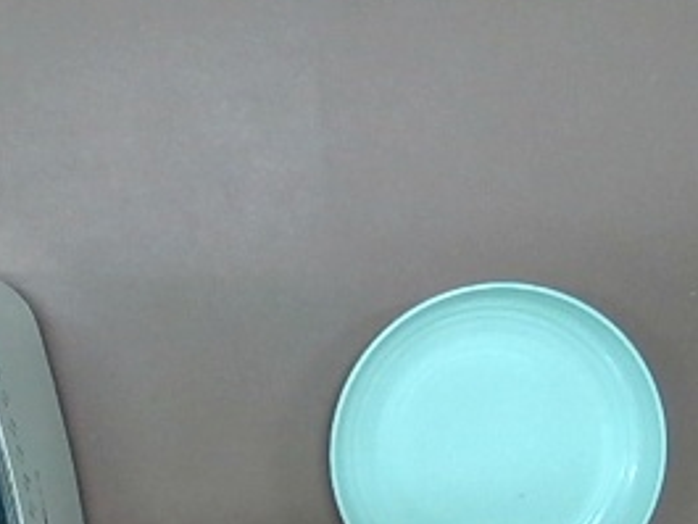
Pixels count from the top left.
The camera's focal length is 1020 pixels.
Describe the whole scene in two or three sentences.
A shiny, pale turquoise plate sits on a plain grey-brown surface at the lower right, with its bottom edge cut off by the frame. At the lower left, part of a pale grey object with a rounded corner is visible. The rest of the surface is empty.
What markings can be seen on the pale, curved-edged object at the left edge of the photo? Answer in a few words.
Small, dark, blurry marks
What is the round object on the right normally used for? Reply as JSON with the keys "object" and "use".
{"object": "plate", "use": "serving or holding food"}
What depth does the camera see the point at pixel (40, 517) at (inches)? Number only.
18
